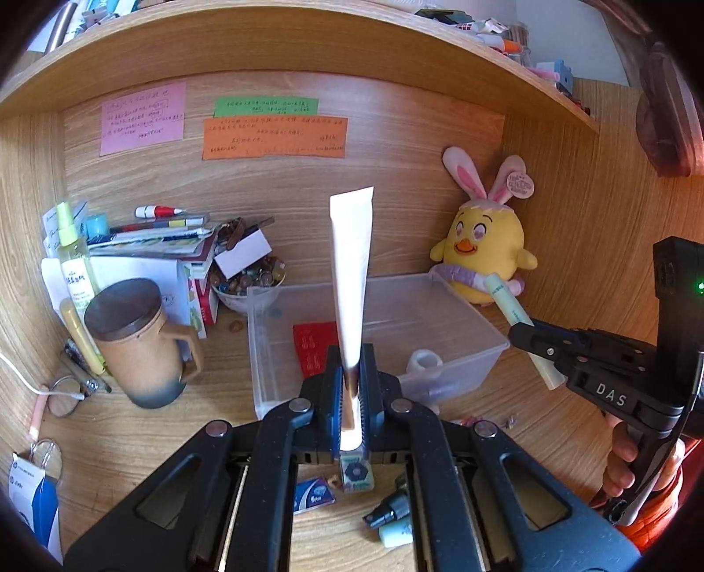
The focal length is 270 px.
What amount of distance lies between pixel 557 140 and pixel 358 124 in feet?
1.11

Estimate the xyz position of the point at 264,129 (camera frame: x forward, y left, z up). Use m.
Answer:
(0.318, 0.122, 0.217)

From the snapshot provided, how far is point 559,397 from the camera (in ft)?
0.88

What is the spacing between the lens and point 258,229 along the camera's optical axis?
1.081ft

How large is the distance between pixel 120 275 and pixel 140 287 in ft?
0.12

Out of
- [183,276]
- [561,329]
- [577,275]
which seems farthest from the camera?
[577,275]

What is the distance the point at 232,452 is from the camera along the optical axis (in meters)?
0.06

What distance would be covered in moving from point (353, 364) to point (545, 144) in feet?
1.61

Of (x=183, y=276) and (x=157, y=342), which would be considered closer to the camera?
(x=157, y=342)

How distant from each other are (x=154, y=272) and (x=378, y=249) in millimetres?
360

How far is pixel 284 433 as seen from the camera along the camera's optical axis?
0.06 metres

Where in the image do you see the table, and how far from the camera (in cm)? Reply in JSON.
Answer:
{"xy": [144, 435], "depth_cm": 18.1}

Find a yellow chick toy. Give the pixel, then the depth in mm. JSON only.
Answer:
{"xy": [484, 251], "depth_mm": 384}

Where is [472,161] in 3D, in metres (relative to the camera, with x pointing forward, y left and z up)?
(0.402, -0.210, 0.215)

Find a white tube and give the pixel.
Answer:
[351,264]

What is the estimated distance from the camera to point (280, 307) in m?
0.32

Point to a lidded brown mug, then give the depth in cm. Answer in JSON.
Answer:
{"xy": [140, 343], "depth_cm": 17.6}

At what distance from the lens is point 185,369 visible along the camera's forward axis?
0.794 feet

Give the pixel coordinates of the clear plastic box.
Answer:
(462, 317)

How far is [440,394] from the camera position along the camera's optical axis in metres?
0.26

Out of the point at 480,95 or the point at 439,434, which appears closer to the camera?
the point at 439,434

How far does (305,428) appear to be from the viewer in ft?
0.23
